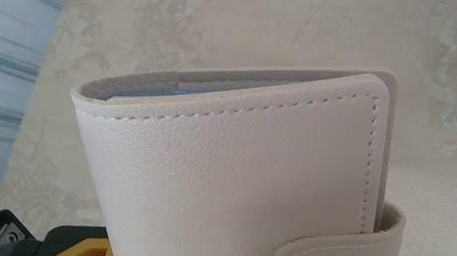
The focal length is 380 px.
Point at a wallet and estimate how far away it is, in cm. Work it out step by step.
Position in the image: (228, 173)
Opposite edges: (99, 197), (386, 171)
Size in the image = √((386 − 99)² + (197 − 171)²) = 288 px
True size ≈ 6.8 cm
Depth = focal length × true size / size in the image = 380 × 6.8 / 288 = 9.0 cm
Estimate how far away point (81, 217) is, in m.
0.414
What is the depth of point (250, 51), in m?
0.343
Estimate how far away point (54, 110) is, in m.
0.473
